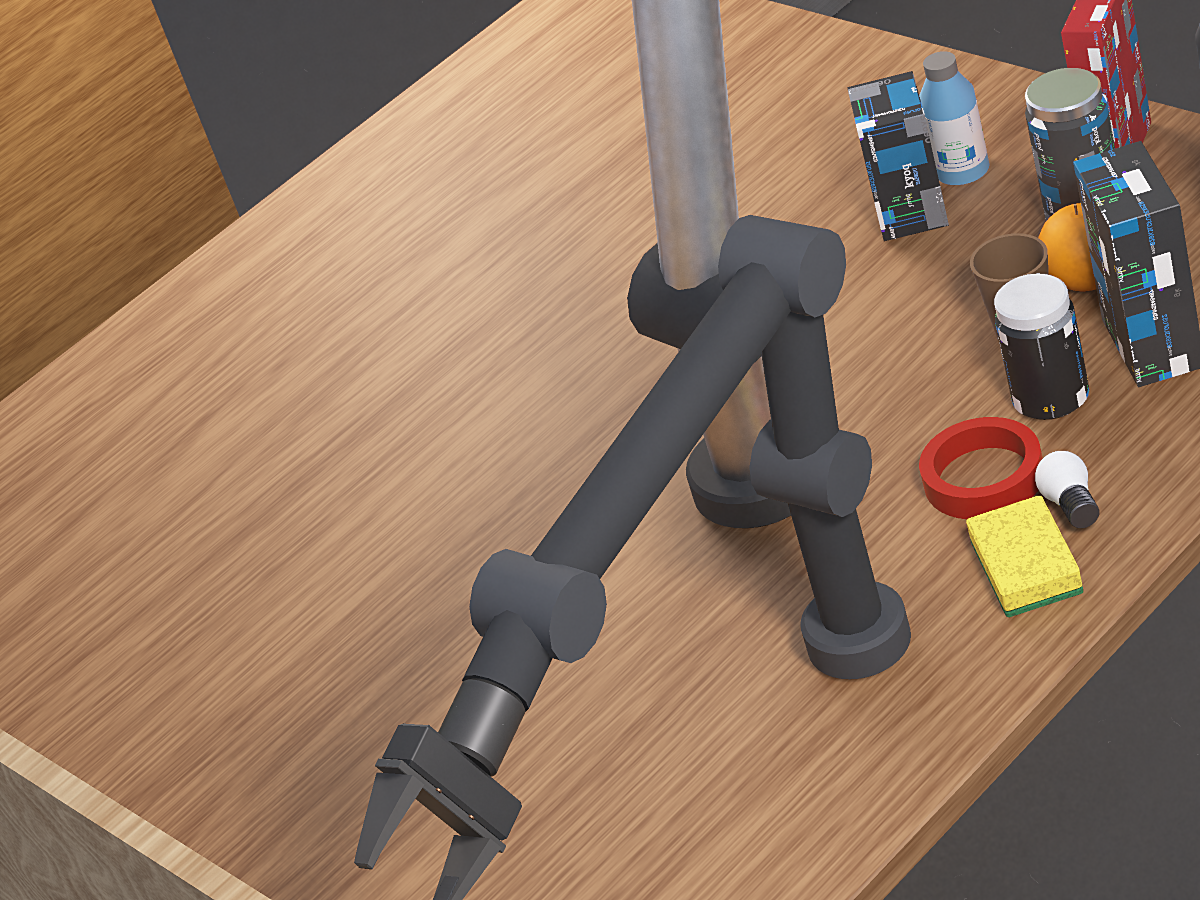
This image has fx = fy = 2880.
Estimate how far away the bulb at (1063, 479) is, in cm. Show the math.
Physical size ≈ 6.7 cm
Opposite edges: (1043, 458), (1098, 515)
Size in pixels = √((1098 − 1043)² + (515 − 458)²) = 79 px
Distance = focal length × physical size ÷ size in pixels = 2880 × 6.7 ÷ 79 = 244.3 cm
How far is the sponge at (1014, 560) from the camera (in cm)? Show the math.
Physical size ≈ 6.8 cm
Opposite edges: (986, 574), (1062, 538)
Size in pixels = √((1062 − 986)² + (574 − 538)²) = 84 px
Distance = focal length × physical size ÷ size in pixels = 2880 × 6.8 ÷ 84 = 233.1 cm
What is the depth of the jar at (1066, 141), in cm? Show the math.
Physical size ≈ 7.0 cm
Opposite edges: (1032, 148), (1112, 133)
Size in pixels = √((1112 − 1032)² + (148 − 133)²) = 81 px
Distance = focal length × physical size ÷ size in pixels = 2880 × 7.0 ÷ 81 = 248.9 cm
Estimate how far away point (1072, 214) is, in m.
2.492
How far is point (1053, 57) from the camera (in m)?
4.527
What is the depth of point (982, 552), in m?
2.264
